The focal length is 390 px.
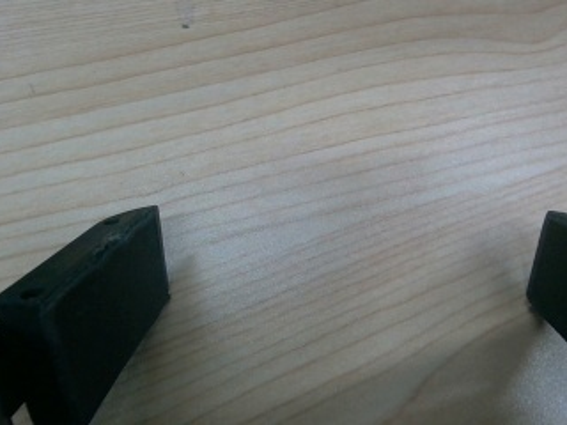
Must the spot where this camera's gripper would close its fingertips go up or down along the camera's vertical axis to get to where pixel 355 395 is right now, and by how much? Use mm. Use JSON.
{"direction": "down", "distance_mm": 35}

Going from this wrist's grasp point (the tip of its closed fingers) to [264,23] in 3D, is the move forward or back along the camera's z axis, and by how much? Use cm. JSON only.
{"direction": "forward", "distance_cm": 2.7}

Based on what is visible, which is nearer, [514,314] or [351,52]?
[514,314]

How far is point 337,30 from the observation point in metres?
0.136

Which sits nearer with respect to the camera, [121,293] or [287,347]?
[121,293]

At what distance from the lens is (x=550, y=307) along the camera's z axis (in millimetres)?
84

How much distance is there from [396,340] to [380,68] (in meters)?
0.088

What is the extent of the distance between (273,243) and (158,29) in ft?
0.306

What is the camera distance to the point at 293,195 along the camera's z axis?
109mm

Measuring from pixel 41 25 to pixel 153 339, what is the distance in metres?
0.123

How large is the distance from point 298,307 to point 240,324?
1.5 centimetres

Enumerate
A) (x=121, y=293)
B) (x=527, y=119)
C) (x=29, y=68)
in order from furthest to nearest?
(x=29, y=68) → (x=527, y=119) → (x=121, y=293)

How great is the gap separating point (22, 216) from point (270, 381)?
82 mm

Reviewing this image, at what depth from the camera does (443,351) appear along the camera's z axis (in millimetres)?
90

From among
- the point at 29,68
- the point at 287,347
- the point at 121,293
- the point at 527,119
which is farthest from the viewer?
the point at 29,68

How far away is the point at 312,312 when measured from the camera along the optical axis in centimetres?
9.6

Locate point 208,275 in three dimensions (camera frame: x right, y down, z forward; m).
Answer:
(-0.019, 0.016, 0.101)

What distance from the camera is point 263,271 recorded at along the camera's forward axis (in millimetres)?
101

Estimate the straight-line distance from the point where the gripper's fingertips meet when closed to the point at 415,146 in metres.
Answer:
0.035

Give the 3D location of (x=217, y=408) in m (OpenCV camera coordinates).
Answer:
(-0.015, 0.045, 0.089)

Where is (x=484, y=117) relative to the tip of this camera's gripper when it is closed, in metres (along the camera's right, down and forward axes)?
(0.045, -0.037, 0.004)

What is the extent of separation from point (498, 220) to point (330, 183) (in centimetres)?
4.8

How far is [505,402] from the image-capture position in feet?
0.277

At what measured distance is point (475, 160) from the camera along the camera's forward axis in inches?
4.34

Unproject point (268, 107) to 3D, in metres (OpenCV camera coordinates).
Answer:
(-0.005, -0.033, 0.123)

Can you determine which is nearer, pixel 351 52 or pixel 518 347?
pixel 518 347

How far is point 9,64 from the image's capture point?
0.137 meters
